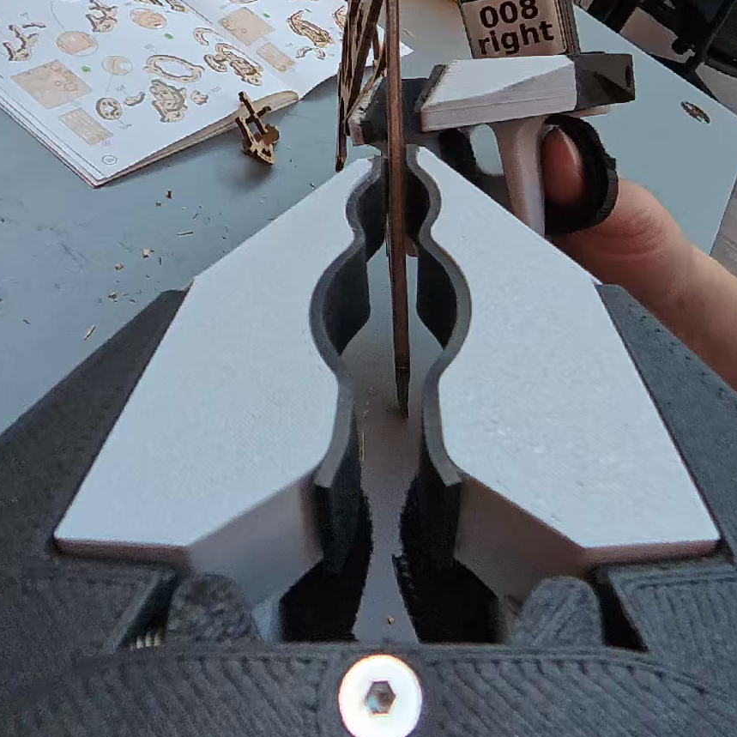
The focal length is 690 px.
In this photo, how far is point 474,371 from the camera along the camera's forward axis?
84mm

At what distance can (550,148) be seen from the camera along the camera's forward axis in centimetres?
19.7

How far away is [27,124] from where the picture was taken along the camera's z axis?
12.26 inches

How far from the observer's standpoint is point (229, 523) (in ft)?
0.234

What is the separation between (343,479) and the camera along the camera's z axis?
0.260 feet

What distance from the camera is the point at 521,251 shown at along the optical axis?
0.329ft

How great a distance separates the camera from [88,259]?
287mm

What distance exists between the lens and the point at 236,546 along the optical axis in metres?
0.072

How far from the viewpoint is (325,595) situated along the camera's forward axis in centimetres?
25.2
